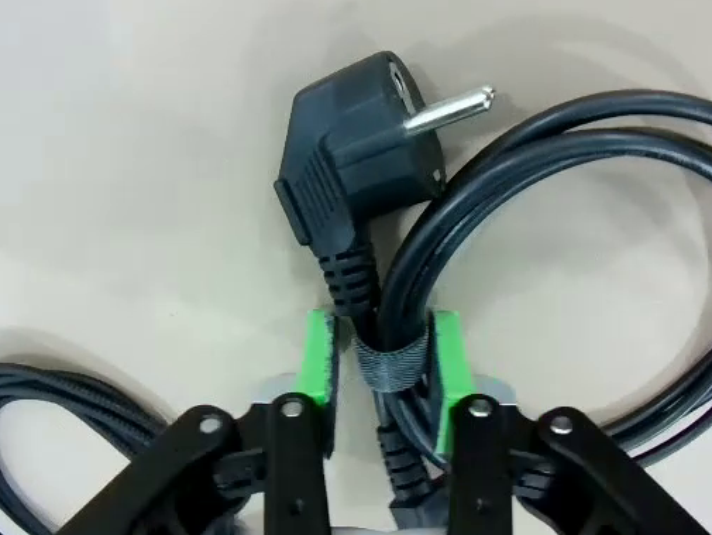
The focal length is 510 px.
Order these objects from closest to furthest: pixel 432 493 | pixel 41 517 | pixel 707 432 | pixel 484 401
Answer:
pixel 484 401 → pixel 432 493 → pixel 707 432 → pixel 41 517

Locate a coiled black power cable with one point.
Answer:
[570,277]

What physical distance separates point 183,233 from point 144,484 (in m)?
0.081

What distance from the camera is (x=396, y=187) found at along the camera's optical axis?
0.375 feet

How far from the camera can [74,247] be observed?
149mm

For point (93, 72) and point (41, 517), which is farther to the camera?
point (41, 517)

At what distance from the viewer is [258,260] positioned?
150 mm

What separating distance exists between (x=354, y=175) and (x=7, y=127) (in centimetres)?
11.5

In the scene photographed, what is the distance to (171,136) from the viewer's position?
134 mm

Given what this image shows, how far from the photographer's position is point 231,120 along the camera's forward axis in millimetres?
132

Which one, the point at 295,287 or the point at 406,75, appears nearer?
the point at 406,75

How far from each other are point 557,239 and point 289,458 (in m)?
0.101

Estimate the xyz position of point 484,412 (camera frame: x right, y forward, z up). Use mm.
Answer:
(27, 103, -31)

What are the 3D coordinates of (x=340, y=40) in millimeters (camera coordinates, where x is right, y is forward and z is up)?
(-4, 124, 59)

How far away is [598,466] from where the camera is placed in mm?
87

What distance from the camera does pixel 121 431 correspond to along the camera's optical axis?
0.552ft

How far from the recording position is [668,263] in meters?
0.148

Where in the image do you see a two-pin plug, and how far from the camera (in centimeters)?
(363, 163), 11.2 centimeters

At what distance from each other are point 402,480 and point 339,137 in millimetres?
111
